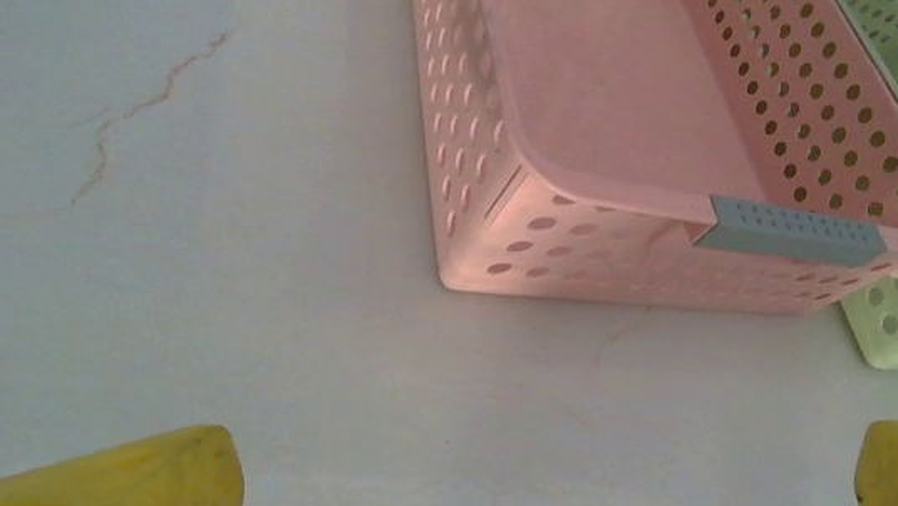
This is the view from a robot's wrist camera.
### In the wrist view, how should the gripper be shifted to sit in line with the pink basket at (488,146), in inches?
0.7 inches to the left / 0.2 inches up

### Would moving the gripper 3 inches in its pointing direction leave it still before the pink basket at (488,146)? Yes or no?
yes

